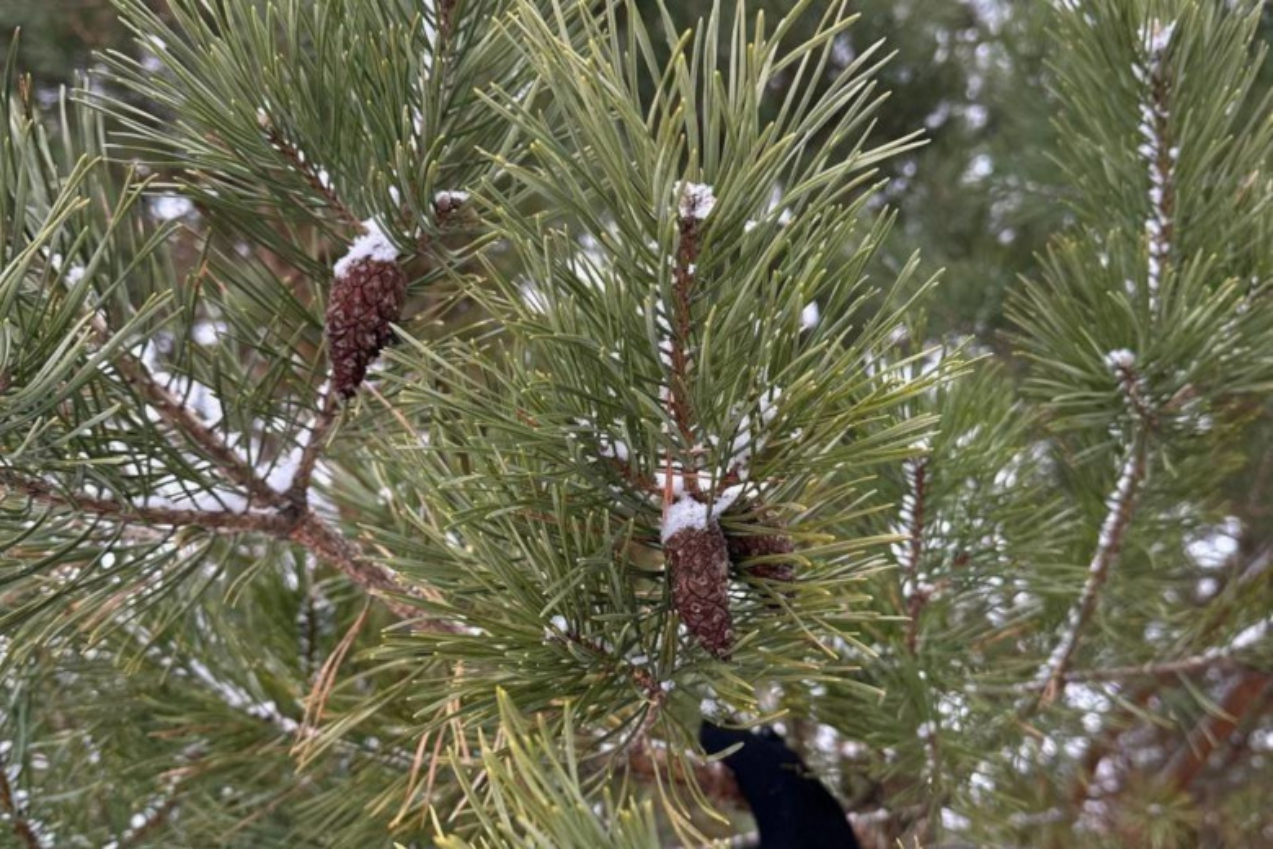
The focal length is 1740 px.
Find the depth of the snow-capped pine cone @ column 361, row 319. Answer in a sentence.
The z-distance from the camera to the snow-capped pine cone @ column 361, row 319 is 55.3 cm.
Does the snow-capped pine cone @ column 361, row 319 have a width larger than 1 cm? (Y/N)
Y
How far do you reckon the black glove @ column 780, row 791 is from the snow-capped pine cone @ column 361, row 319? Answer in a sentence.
In the real scene, the black glove @ column 780, row 791 and the snow-capped pine cone @ column 361, row 319 are separated by 24.7 cm, point to point.
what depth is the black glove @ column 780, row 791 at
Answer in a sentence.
The distance from the camera to the black glove @ column 780, row 791 is 65.8 cm.
